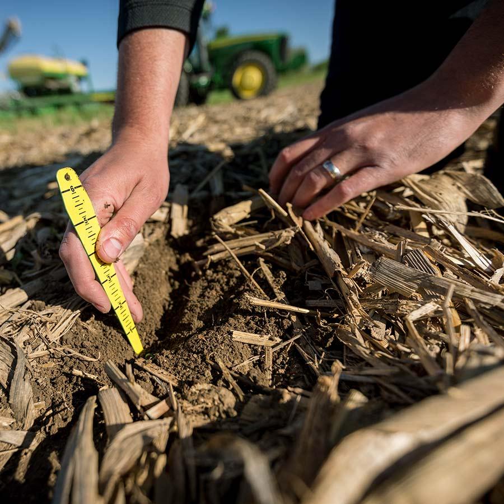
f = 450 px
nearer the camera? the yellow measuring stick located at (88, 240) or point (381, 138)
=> yellow measuring stick located at (88, 240)
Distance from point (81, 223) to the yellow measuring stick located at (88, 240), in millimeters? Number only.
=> 15
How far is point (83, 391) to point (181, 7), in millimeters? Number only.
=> 373
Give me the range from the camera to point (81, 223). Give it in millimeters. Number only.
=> 358
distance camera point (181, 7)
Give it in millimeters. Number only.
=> 454
